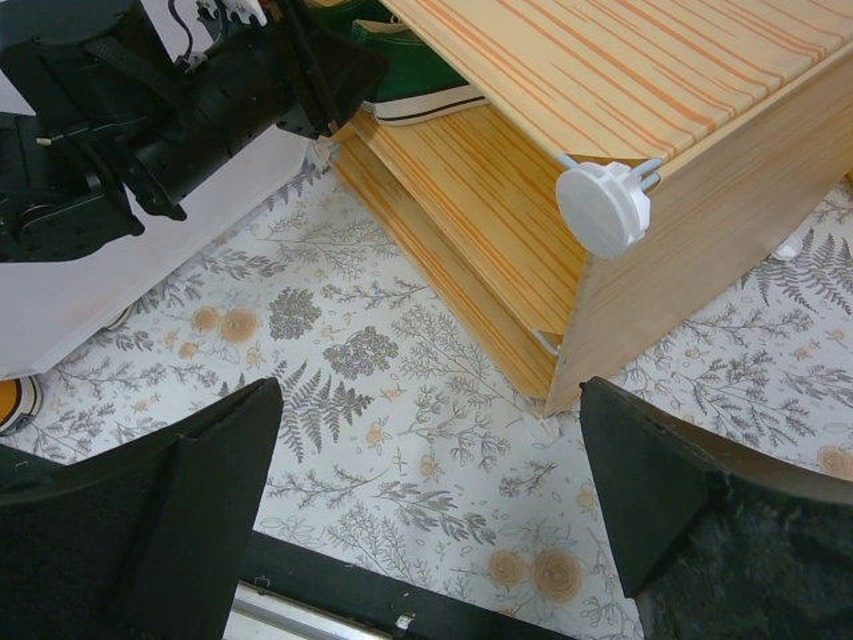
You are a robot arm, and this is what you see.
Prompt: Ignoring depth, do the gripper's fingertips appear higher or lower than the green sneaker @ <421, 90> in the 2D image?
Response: lower

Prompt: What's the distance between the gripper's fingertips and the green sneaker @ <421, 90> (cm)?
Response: approximately 33.6 centimetres

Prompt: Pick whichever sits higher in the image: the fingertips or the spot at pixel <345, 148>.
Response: the spot at pixel <345, 148>

